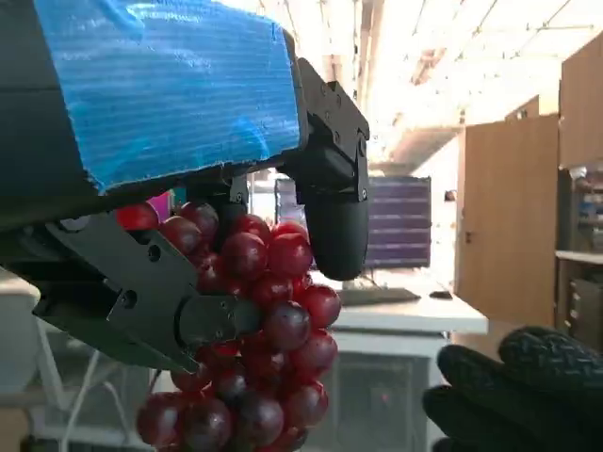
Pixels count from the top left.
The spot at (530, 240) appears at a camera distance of 3.871 m.
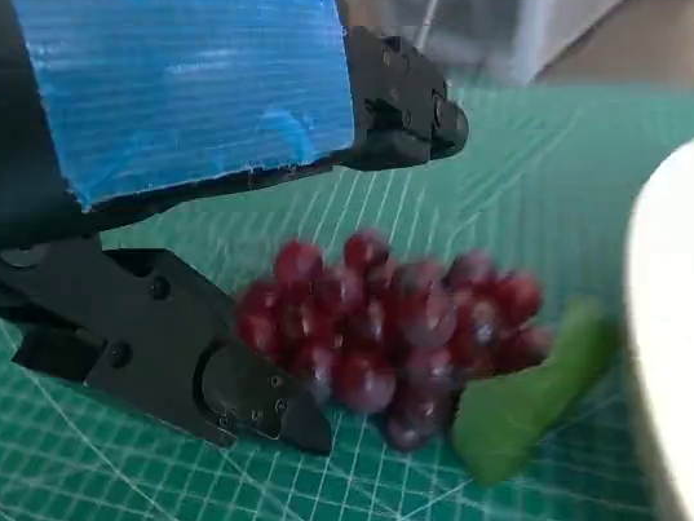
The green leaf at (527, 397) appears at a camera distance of 0.145 m.
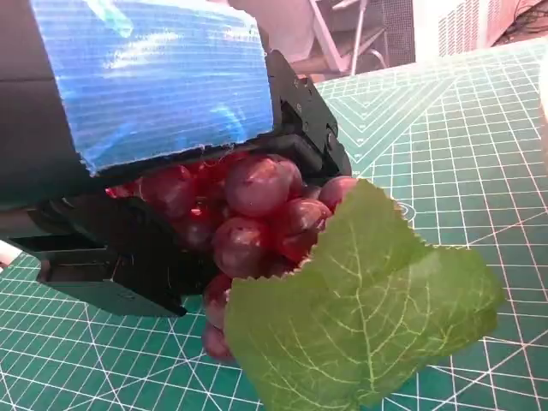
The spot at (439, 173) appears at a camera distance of 0.163 m.
